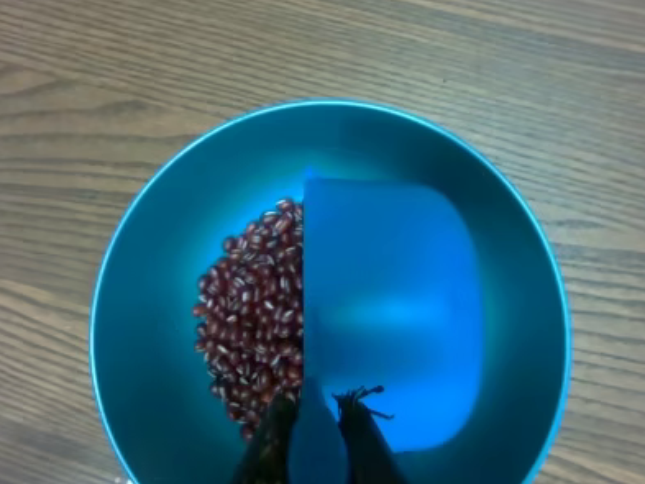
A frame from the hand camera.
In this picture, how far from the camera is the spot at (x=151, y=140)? around 30.0 centimeters
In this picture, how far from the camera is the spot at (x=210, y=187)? around 21.8 centimeters
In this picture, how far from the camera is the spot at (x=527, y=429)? around 18.6 centimeters
